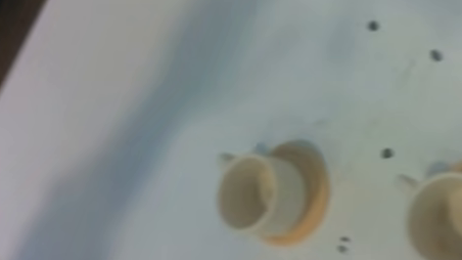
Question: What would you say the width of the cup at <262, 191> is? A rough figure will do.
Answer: ~6 centimetres.

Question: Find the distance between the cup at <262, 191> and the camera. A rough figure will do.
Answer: ~46 centimetres.

